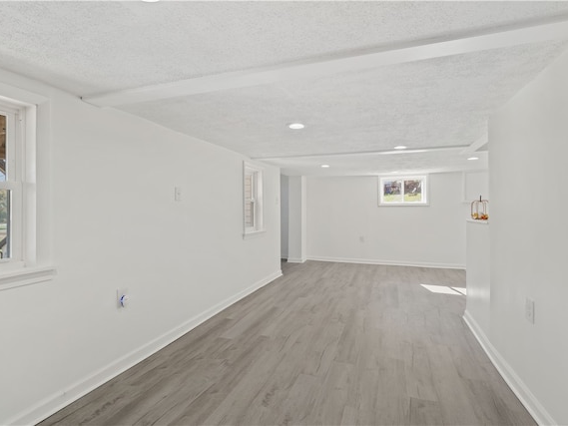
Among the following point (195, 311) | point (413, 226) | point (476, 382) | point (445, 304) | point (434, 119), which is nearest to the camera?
point (476, 382)

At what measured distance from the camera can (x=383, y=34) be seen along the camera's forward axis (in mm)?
1299

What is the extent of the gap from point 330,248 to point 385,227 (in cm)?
143

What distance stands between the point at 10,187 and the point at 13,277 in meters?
0.56

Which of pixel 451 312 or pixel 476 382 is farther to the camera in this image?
pixel 451 312

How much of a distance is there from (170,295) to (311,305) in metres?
1.91

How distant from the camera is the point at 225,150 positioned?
3896 mm

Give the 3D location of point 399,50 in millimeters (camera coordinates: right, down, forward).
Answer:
(551, -770, 1379)

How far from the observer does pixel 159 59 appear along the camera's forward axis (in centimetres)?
157

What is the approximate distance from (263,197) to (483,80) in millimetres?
3655

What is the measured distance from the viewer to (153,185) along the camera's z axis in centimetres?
274

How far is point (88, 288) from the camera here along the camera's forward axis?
2.20 meters

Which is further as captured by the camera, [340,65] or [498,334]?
[498,334]

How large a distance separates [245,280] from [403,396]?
9.22 feet

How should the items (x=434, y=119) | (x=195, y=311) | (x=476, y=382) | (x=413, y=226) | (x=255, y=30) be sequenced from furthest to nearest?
(x=413, y=226) > (x=195, y=311) > (x=434, y=119) > (x=476, y=382) > (x=255, y=30)

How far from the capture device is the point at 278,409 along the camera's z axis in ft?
6.38

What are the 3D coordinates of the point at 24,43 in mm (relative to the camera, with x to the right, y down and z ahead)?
(-1230, -805, 1424)

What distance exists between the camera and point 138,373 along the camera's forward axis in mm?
2387

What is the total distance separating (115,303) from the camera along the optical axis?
240 centimetres

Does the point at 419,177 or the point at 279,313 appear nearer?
the point at 279,313

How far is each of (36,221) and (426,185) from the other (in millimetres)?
6714

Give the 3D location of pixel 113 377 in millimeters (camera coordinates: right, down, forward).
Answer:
(-1328, 1286, 2325)

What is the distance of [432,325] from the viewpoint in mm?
3279
